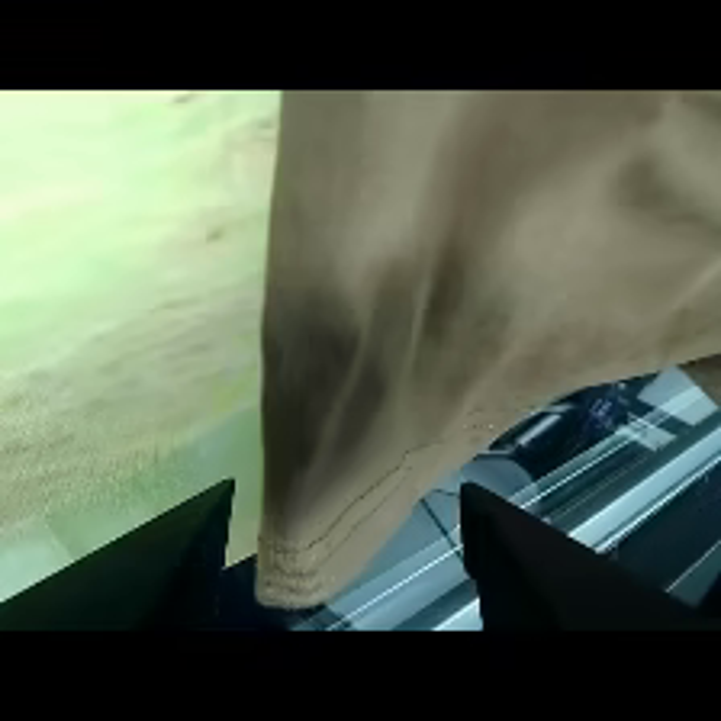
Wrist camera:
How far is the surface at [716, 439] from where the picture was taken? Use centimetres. 40.6 centimeters
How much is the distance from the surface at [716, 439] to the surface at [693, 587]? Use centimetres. 7.8 centimeters
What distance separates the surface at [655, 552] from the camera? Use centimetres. 38.5 centimeters
